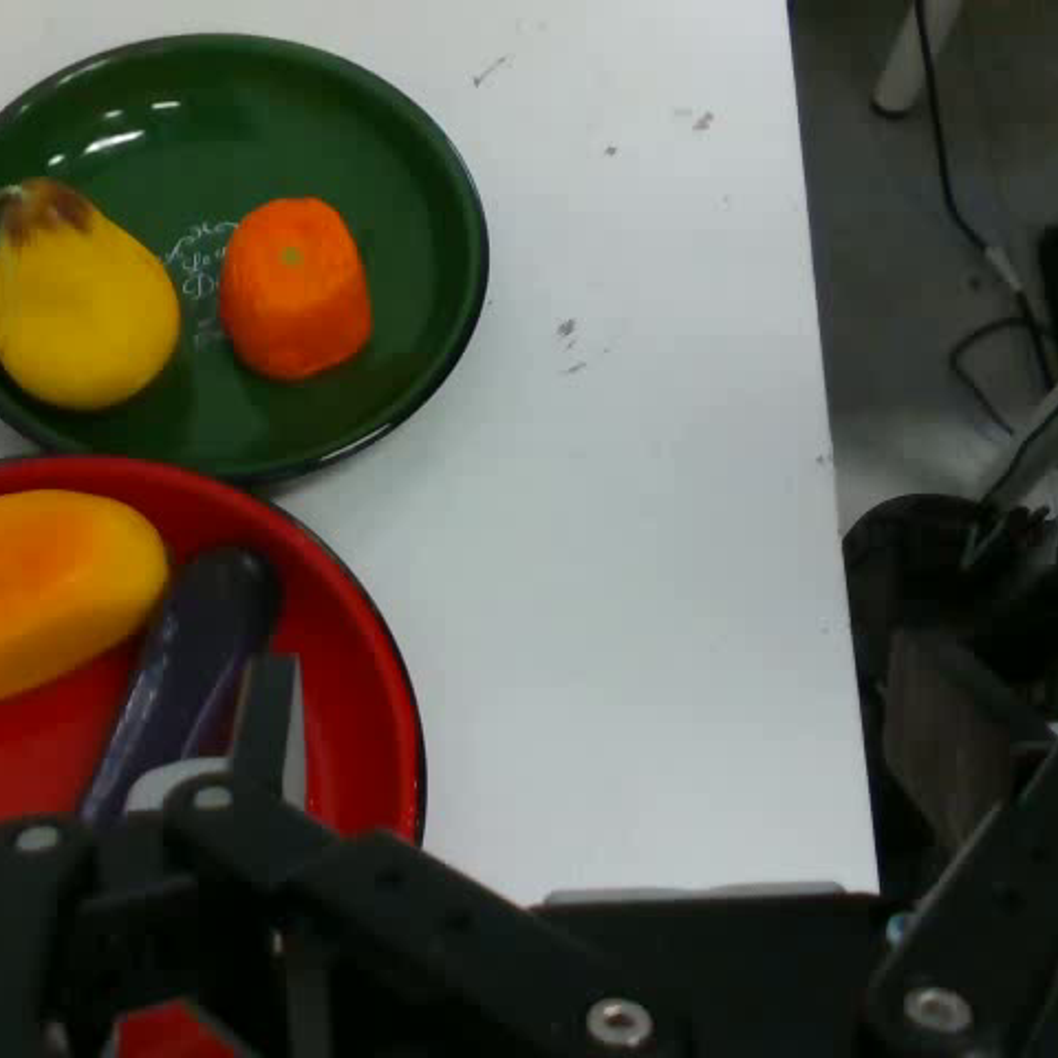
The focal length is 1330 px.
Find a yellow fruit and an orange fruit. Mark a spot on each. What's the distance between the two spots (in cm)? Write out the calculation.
Yellow fruit: at (5, 596), depth ≈ 44.2 cm
Orange fruit: at (294, 296), depth ≈ 50.9 cm
Difference across the image ≈ 14.4 cm
Depth difference = 50.9 - 44.2 = 6.7 cm
Distance = sqrt(difference across the image^2 + depth difference^2) = sqrt(14.4^2 + 6.7^2) = 15.9 cm
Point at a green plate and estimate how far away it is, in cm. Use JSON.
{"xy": [177, 131], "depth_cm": 59.4}
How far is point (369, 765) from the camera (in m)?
0.45
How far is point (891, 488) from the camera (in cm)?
116.7
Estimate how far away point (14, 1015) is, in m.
0.10
